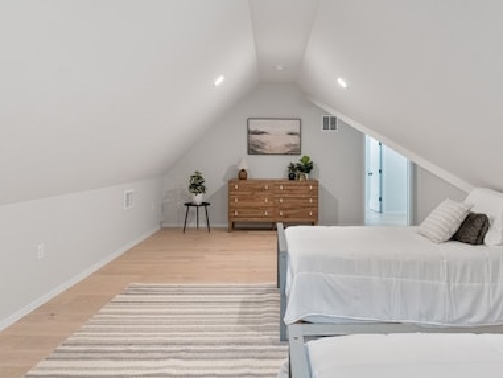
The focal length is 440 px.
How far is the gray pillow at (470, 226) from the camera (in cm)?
312.3
